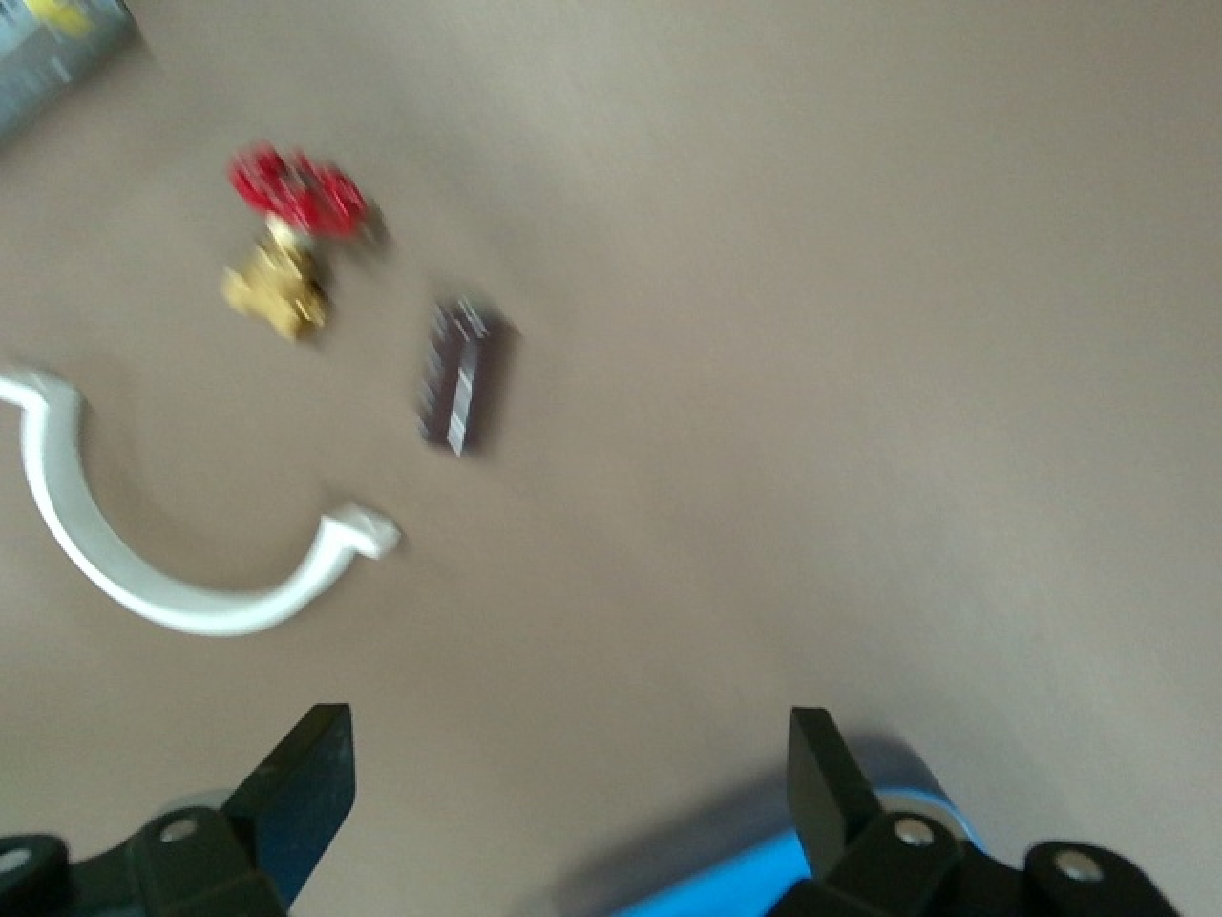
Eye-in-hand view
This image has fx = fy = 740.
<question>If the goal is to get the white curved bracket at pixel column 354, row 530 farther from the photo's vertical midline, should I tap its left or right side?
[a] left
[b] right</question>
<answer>b</answer>
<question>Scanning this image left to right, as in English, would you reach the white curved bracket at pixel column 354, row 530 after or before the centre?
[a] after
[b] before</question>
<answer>b</answer>
